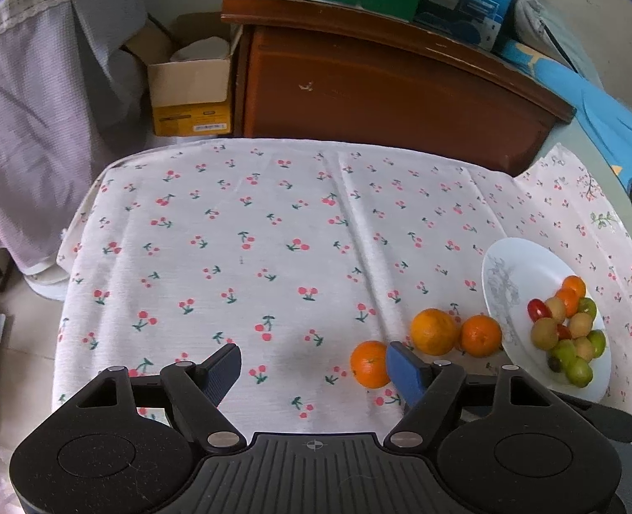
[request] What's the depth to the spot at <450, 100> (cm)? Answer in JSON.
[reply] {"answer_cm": 32.9}
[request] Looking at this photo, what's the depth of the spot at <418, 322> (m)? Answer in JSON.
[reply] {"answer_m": 0.205}
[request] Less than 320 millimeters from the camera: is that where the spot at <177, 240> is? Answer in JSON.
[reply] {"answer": true}
